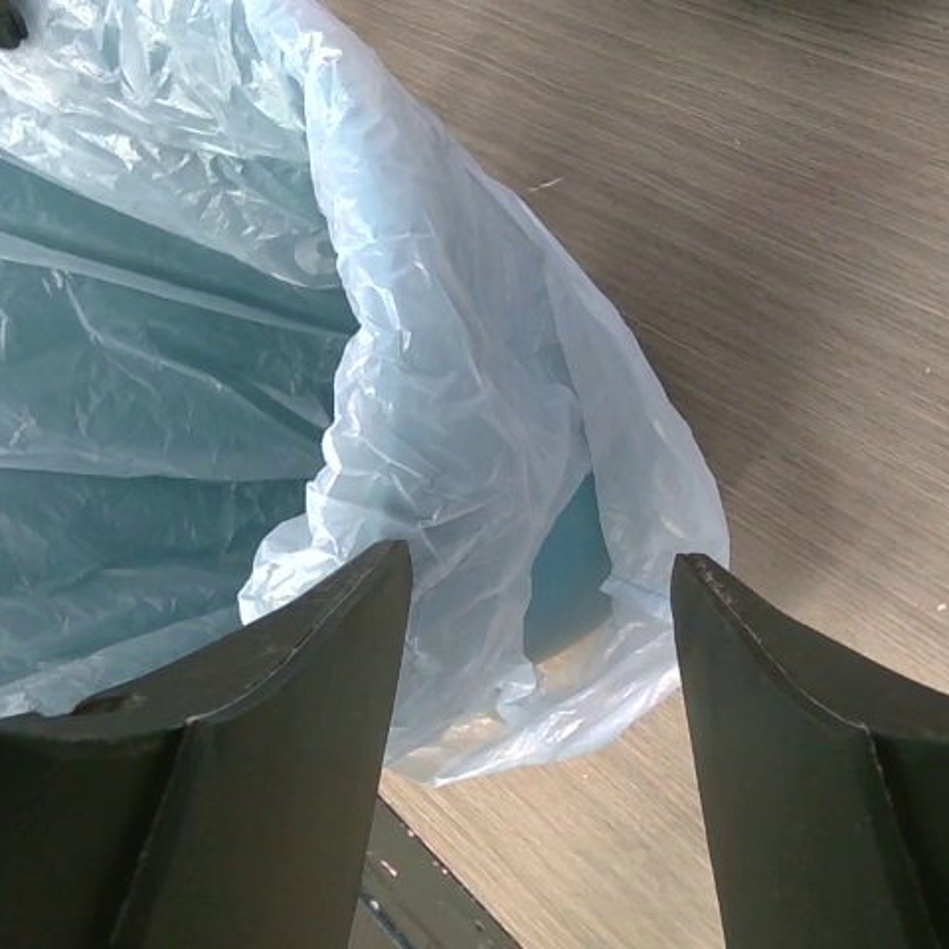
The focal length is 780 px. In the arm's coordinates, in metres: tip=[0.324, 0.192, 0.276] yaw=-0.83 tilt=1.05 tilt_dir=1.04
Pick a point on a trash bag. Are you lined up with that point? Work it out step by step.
Trash bag: pixel (188, 208)
Going straight down, the gripper lands at: (656, 563)
Error right in the picture ≈ -0.164 m
Error up in the picture ≈ 0.123 m
Picture right, in the arm's axes = (cos(yaw), sin(yaw)) = (cos(-0.83), sin(-0.83)) = (0.675, -0.738)
Picture up, in the arm's axes = (-sin(yaw), cos(yaw)) = (0.738, 0.675)
Move = error right * picture right + error up * picture up = -0.164 * (0.675, -0.738) + 0.123 * (0.738, 0.675) = (-0.020, 0.204) m
Target = tip + move = (0.324, 0.192) + (-0.020, 0.204) = (0.304, 0.396) m
Distance to move = sqrt((-0.020)^2 + 0.204^2) = 0.205 m
Lined up (within 0.02 m)? 0.205 >= 0.02, so no
